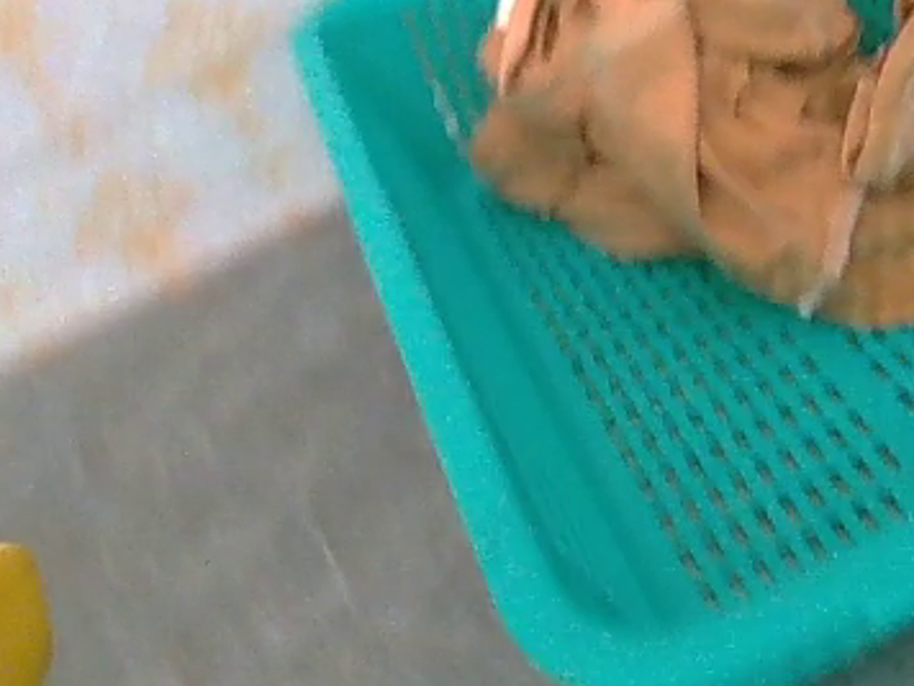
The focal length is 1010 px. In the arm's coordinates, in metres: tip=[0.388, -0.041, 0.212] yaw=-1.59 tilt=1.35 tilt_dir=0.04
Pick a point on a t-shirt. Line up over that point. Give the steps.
T-shirt: pixel (732, 106)
Spot straight below the gripper: below the image
Offset right in the image ≈ 0.038 m
Offset up in the image ≈ 0.265 m
Image right, in the arm's axes = (cos(yaw), sin(yaw)) = (cos(-1.59), sin(-1.59)) = (-0.019, -1.000)
Image up, in the arm's axes = (-sin(yaw), cos(yaw)) = (1.000, -0.019)
Move = offset right * image right + offset up * image up = 0.038 * (-0.019, -1.000) + 0.265 * (1.000, -0.019) = (0.264, -0.043) m
Target = tip + move = (0.388, -0.041) + (0.264, -0.043) = (0.652, -0.084) m
Length of the move = sqrt(0.264^2 + (-0.043)^2) = 0.267 m
Lined up before the move (within 0.02 m)? 0.267 >= 0.02, so no
